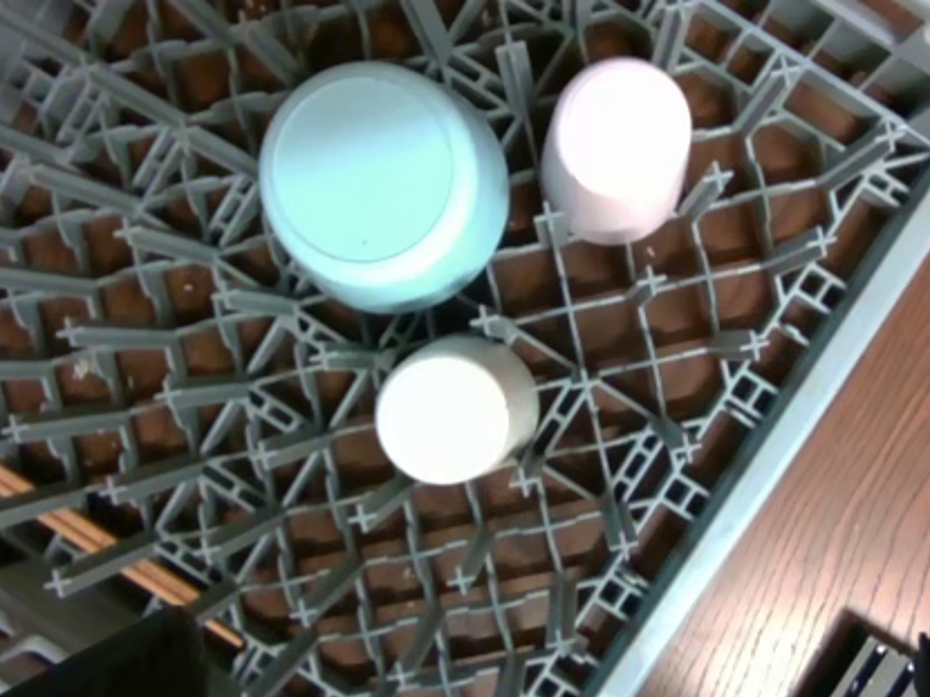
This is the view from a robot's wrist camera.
Input: Estimate the real-world distance between the light-blue bowl at pixel (382, 158) and the chopstick at pixel (88, 536). [centimetres] Answer in JSON.
Output: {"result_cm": 28.2}
Input: The light-blue bowl: how wide? [centimetres] Answer in JSON.
Output: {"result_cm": 11.2}
Input: How far away from the viewer does the light-blue bowl sit? [centimetres] Answer in JSON.
Output: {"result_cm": 31.8}
Input: Quick one: depth of the chopstick? [centimetres] Answer in JSON.
Output: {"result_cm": 41.3}
